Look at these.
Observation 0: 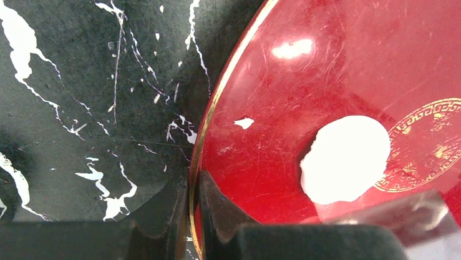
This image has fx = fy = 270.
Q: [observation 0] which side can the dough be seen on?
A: Right
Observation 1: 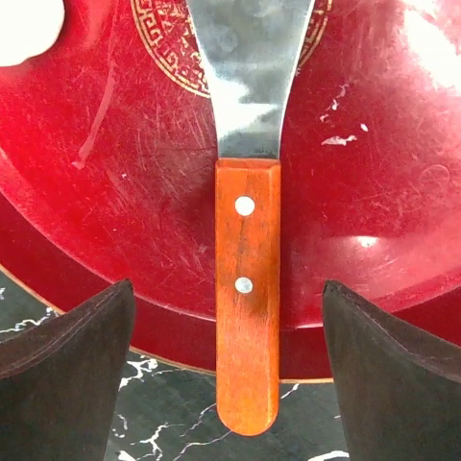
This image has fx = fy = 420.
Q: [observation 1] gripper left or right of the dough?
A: Right
